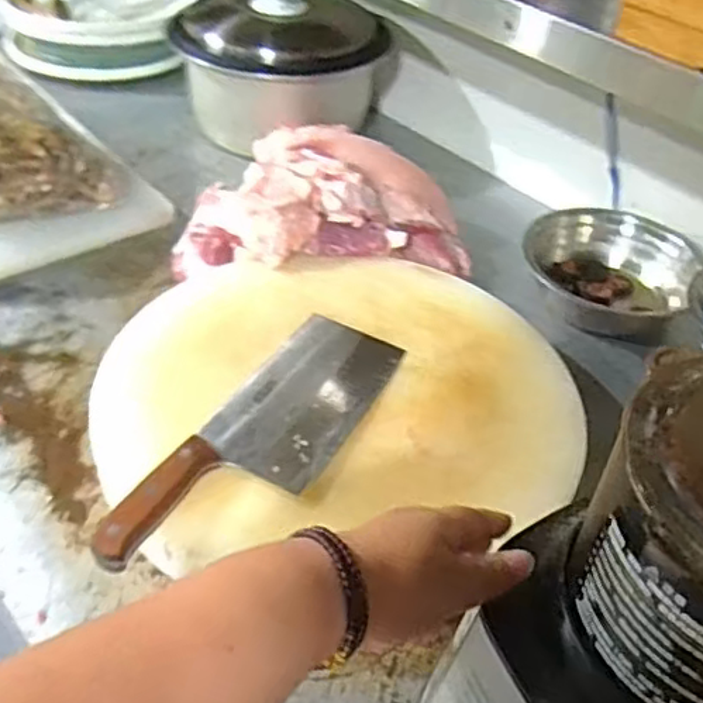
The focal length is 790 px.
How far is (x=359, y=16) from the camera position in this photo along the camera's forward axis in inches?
42.75

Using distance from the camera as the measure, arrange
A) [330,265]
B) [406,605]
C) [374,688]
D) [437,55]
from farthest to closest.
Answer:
[437,55] → [330,265] → [374,688] → [406,605]

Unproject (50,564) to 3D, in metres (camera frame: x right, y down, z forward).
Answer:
(-0.232, 0.163, 0.600)

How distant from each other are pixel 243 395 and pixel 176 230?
13.39 inches

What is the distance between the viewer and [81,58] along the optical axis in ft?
3.977

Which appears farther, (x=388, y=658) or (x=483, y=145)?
(x=483, y=145)

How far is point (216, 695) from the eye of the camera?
0.854ft

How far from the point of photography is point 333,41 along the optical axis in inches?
40.00

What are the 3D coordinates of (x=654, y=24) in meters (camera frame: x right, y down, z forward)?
(0.216, -0.233, 0.567)

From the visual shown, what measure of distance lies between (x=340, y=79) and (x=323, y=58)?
3.3 cm

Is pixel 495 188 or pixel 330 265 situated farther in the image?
pixel 495 188

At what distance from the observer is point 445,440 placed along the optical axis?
25.53 inches

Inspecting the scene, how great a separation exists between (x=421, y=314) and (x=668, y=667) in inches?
19.64

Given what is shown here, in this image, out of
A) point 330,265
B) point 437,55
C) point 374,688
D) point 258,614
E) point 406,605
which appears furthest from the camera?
point 437,55

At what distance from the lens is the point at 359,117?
43.39 inches

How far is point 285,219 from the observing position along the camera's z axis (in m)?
0.820

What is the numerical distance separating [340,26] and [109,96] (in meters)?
0.407

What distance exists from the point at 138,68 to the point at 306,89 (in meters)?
0.355

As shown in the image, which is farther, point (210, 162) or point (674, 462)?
point (210, 162)

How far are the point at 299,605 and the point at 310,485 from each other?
31.2 cm

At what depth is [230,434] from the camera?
2.052 ft

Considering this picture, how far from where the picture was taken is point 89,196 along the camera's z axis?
0.896 m

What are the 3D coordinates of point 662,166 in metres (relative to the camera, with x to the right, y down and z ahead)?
(0.360, -0.213, 0.916)
